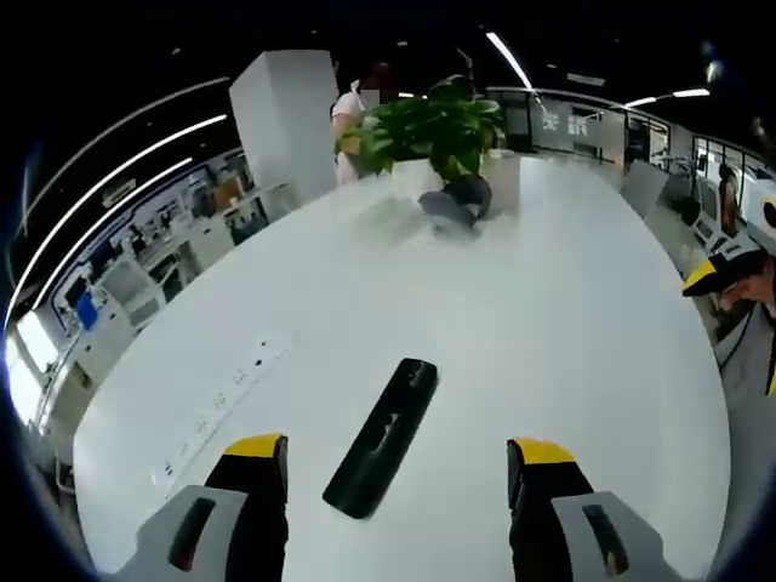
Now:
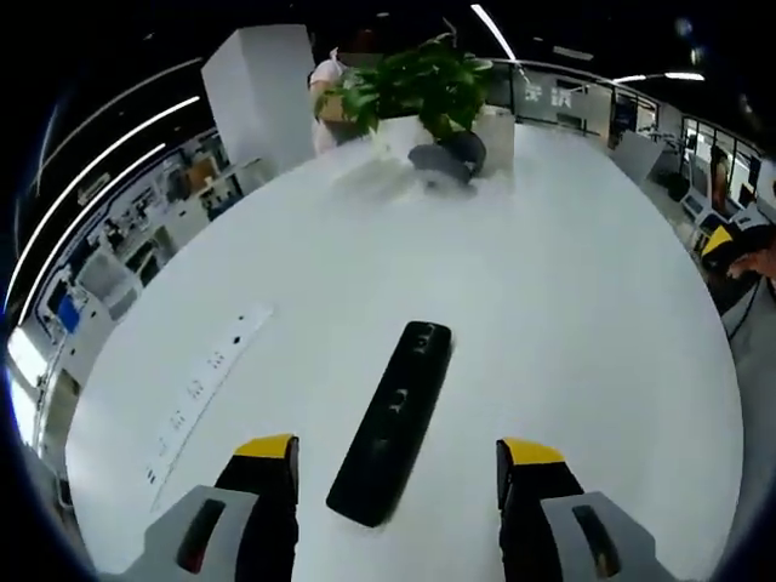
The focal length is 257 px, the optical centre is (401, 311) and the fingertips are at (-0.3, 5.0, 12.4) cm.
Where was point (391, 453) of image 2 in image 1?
[379, 462]
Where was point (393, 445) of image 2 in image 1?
[381, 456]
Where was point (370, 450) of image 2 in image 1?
[362, 458]
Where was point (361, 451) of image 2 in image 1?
[355, 458]
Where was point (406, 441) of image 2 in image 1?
[392, 455]
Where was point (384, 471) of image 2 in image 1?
[372, 475]
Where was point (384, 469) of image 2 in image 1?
[372, 474]
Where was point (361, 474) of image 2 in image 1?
[354, 476]
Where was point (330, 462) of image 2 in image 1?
[328, 465]
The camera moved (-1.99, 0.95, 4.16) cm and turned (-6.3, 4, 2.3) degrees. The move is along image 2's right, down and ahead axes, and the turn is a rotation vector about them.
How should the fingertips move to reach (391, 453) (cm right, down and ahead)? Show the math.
In image 1: (379, 462)
Lens distortion: too large to triangulate
Depth ≈ 14.1 cm
Right of the camera ≈ -0.6 cm
Down from the camera ≈ 8.7 cm
From the fingertips = (right, down, depth) − fingertips = (-0.6, 8.7, 14.1) − (-0.3, 5.0, 12.4) = (-0.3, 3.7, 1.7) cm
Would the fingertips close on that exact spot? no
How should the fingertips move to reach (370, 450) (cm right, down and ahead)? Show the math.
In image 1: (362, 458)
Lens distortion: too large to triangulate
Depth ≈ 14.4 cm
Right of the camera ≈ -2.0 cm
Down from the camera ≈ 8.8 cm
From the fingertips = (right, down, depth) − fingertips = (-2.0, 8.8, 14.4) − (-0.3, 5.0, 12.4) = (-1.7, 3.8, 2.0) cm
Would the fingertips close on that exact spot? no
